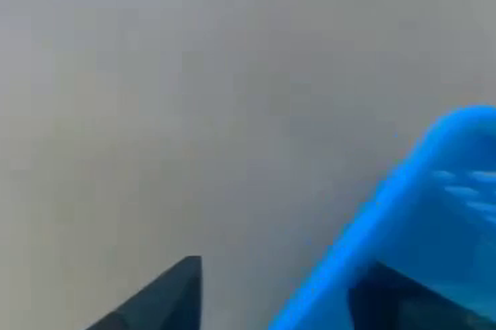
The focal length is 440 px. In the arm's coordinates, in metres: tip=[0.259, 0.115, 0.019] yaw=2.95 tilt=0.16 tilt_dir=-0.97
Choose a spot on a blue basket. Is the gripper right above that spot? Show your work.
Blue basket: at (491, 220)
Where the gripper would land: (289, 247)
Gap right in the picture ≈ 0.052 m
Gap up in the picture ≈ 0.014 m
Picture right, in the arm's axes = (cos(yaw), sin(yaw)) = (cos(2.95), sin(2.95)) = (-0.982, 0.190)
Picture up, in the arm's axes = (-sin(yaw), cos(yaw)) = (-0.190, -0.982)
Move = gap right × picture right + gap up × picture up = 0.052 × (-0.982, 0.190) + 0.014 × (-0.190, -0.982) = (-0.054, -0.004) m
Target = tip + move = (0.259, 0.115) + (-0.054, -0.004) = (0.205, 0.111) m
Length of the move = √((-0.054)² + (-0.004)²) = 0.054 m
Lined up (within 0.02 m)? 0.054 ≥ 0.02, so no
